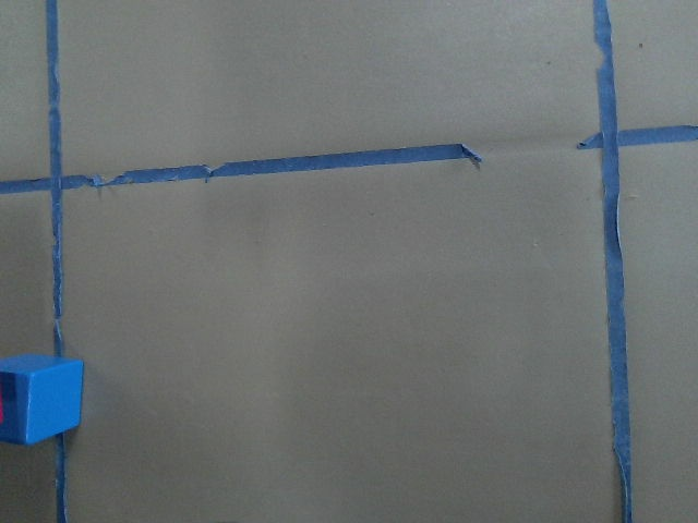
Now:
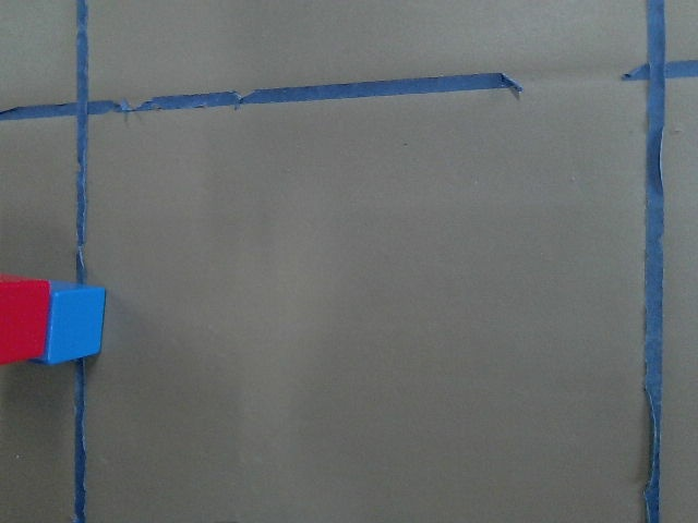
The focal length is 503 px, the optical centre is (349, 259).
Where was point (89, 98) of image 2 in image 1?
[63, 173]
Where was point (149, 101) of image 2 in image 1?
[122, 176]
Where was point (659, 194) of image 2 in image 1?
[618, 259]
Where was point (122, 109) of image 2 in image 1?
[95, 183]
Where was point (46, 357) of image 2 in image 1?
[23, 437]
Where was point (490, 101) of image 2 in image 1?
[452, 171]
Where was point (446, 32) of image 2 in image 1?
[407, 105]
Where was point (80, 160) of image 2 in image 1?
[55, 234]
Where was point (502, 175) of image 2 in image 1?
[466, 243]
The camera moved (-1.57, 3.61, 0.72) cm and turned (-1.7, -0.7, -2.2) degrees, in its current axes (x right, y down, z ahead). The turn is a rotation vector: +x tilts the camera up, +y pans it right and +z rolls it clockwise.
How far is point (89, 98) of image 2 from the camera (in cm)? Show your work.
In image 1: (63, 173)
Lens distortion: small
Corrected for the turn = (63, 173) rotated by (1.7, 0.7, 2.2) degrees = (73, 147)
Disparity in y = 147 - 98 = 49 px
Pixels from centre = 147 - 259 = -112 px
Depth = (focal length · move down - pixels from centre · move ahead) / disparity = (503 · 3.61 - (-112) · 0.72) / 49 = (1815.83 - (-80.64)) / 49 = 1896.47 / 49 = 38.7 cm
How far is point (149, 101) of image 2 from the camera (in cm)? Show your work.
In image 1: (122, 176)
Lens distortion: small
Corrected for the turn = (122, 176) rotated by (1.7, 0.7, 2.2) degrees = (132, 153)
Disparity in y = 153 - 101 = 52 px
Pixels from centre = 153 - 259 = -106 px
Depth = (focal length · move down - pixels from centre · move ahead) / disparity = (503 · 3.61 - (-106) · 0.72) / 52 = (1815.83 - (-76.32)) / 52 = 1892.15 / 52 = 36.4 cm
